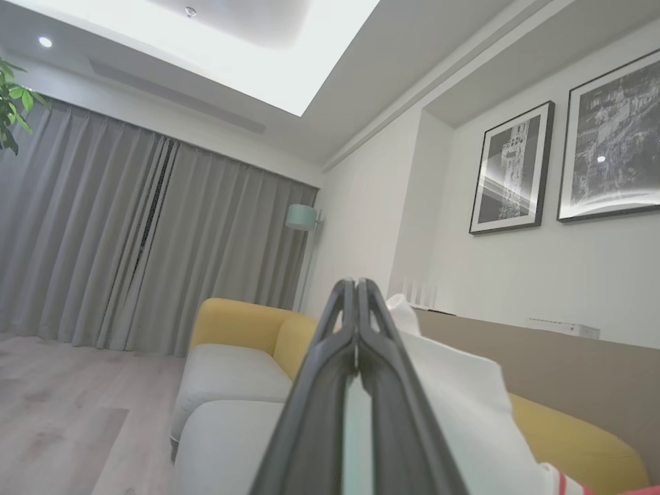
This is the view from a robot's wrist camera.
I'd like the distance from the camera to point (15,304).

9.3 ft.

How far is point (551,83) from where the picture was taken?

5.2 ft.

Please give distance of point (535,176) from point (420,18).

3.5 ft.

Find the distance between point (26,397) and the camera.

5.7 ft.

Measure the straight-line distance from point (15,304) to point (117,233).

3.2 ft.

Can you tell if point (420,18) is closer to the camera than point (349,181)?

Yes.

